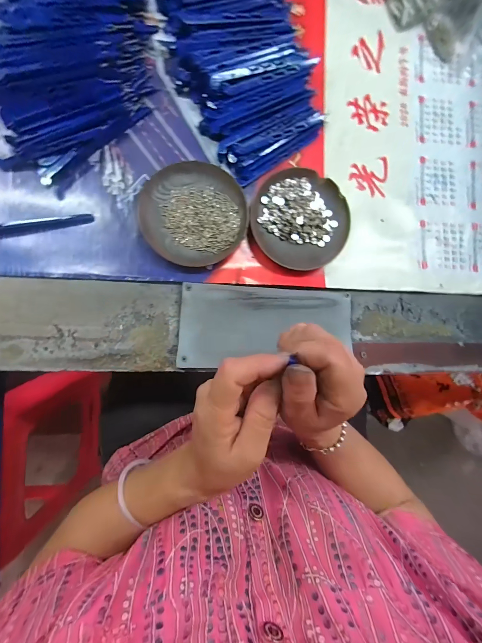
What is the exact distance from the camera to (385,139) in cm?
36.0

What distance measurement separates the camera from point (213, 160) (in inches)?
12.77

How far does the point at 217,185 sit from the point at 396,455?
4.743ft

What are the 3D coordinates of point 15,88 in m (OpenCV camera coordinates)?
(-0.225, -0.231, 0.257)

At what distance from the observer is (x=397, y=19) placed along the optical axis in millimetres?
361

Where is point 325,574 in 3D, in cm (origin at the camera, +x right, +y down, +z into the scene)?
(6.0, 18.6, 22.0)

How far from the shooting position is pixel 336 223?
0.33m

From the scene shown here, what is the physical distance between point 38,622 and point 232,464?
0.17 meters

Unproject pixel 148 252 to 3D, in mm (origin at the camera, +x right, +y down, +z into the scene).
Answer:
(-105, -78, 306)

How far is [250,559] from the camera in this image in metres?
0.23

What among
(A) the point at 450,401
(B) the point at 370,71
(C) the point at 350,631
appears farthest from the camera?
(A) the point at 450,401

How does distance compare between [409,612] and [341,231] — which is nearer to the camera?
[409,612]

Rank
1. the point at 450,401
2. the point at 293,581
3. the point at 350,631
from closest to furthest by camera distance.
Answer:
the point at 350,631, the point at 293,581, the point at 450,401

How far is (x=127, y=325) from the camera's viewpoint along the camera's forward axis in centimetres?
30.4

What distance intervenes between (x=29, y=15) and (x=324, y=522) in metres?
0.56

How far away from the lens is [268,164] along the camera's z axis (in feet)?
1.09

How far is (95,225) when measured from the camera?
0.30 m

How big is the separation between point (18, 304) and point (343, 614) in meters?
0.38

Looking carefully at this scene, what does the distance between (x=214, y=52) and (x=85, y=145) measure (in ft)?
0.56

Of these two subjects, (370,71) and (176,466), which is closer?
(176,466)

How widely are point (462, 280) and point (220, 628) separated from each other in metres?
0.42

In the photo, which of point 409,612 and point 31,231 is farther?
point 31,231

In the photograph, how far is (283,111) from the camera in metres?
0.32
